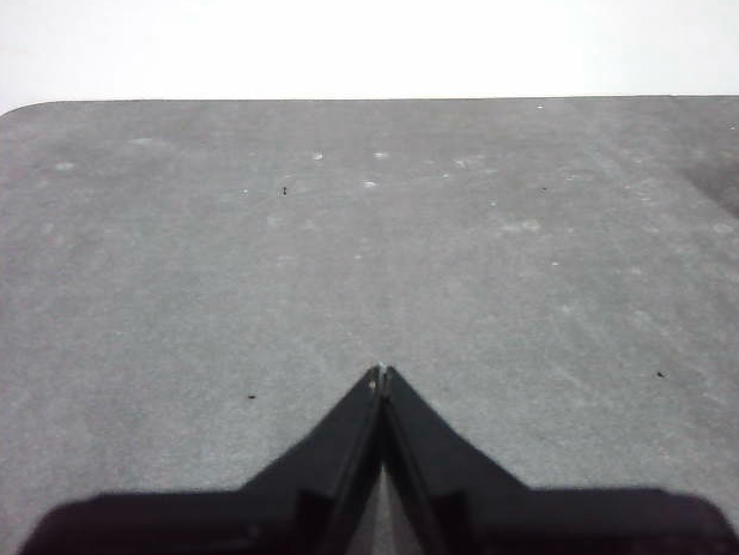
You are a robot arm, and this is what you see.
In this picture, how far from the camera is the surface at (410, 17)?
64.4 cm

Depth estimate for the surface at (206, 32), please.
64.7 cm

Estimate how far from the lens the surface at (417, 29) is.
65.3 cm

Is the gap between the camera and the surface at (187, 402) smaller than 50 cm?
yes

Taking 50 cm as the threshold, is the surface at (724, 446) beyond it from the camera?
no

